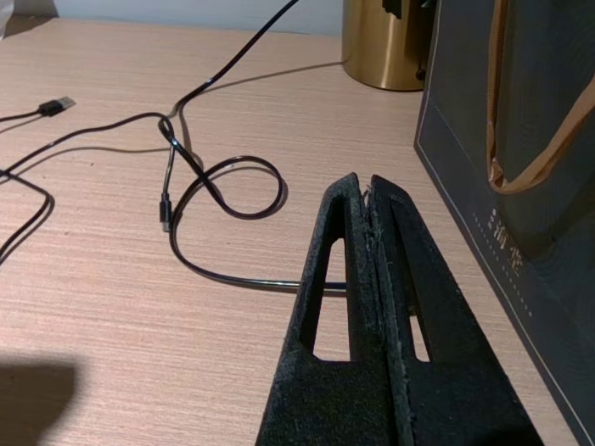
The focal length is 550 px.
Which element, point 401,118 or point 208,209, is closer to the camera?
point 208,209

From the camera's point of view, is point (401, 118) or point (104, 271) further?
point (401, 118)

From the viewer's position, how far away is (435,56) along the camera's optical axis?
1.302ft

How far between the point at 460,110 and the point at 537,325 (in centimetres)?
14.9

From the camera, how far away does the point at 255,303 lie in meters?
0.356

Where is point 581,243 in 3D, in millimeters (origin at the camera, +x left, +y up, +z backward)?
(-139, -10, -263)

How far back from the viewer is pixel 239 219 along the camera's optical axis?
410mm

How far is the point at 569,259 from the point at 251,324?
0.611 ft

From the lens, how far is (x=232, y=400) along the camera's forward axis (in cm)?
30.8

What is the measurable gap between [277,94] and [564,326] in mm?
344

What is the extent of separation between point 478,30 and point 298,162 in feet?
0.604

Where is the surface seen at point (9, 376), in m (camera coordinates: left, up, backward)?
(0.164, -0.088, -0.320)

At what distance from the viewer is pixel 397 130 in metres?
0.490

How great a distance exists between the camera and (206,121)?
501 millimetres

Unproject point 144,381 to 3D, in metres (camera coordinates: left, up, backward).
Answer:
(0.087, -0.090, -0.316)

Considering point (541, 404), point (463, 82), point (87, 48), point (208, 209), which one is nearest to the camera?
point (541, 404)

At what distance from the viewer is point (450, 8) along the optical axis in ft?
1.172

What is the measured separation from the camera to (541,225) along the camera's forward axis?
0.295 m

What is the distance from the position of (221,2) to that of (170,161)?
25.8cm

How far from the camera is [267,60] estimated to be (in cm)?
58.1

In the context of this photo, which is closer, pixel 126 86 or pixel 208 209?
pixel 208 209

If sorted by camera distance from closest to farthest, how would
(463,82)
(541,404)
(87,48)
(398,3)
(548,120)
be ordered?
(548,120)
(541,404)
(463,82)
(398,3)
(87,48)

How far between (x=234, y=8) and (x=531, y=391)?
505 millimetres
